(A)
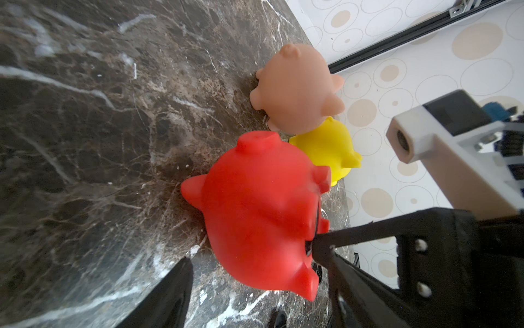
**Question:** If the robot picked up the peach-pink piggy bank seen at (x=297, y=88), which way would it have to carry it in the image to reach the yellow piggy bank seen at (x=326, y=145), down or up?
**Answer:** down

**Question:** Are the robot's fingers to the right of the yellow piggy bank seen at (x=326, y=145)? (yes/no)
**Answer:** No

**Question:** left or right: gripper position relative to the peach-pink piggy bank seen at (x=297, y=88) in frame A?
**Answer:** left

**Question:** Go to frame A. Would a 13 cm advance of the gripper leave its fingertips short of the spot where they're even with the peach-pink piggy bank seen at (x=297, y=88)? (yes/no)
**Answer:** Yes

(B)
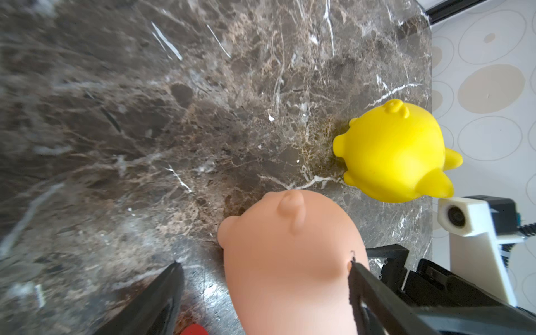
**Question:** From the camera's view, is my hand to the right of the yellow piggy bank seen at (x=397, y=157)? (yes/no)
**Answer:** No

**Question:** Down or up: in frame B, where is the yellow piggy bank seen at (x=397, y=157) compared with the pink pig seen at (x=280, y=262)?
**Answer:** up

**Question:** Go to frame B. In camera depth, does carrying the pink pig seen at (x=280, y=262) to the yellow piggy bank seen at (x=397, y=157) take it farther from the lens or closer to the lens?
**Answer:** farther

